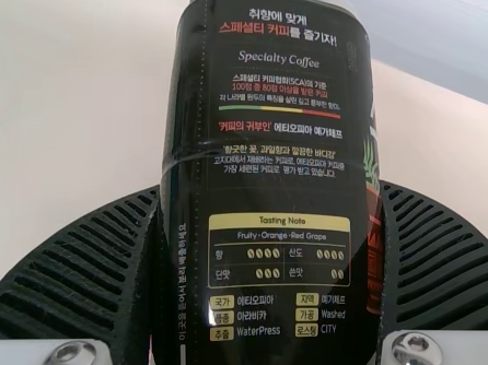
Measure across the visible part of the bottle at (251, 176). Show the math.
Real span: about 5.1 cm
Edge pixels: (163, 175), (377, 178)
Span in pixels = sqrt((377 - 163)^2 + (178 - 175)^2) = 214 px
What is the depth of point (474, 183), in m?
0.258
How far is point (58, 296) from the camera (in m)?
0.080
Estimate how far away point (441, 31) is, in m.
0.332
